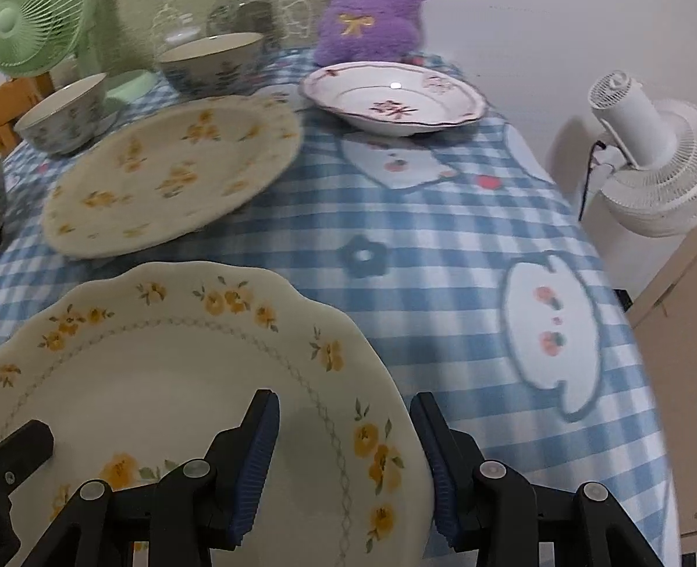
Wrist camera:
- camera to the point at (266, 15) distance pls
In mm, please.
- 374 mm
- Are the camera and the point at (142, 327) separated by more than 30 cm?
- No
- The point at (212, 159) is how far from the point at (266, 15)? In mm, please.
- 291 mm
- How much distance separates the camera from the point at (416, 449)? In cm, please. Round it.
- 9 cm
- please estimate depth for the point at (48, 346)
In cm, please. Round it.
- 13 cm
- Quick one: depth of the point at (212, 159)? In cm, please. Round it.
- 25 cm
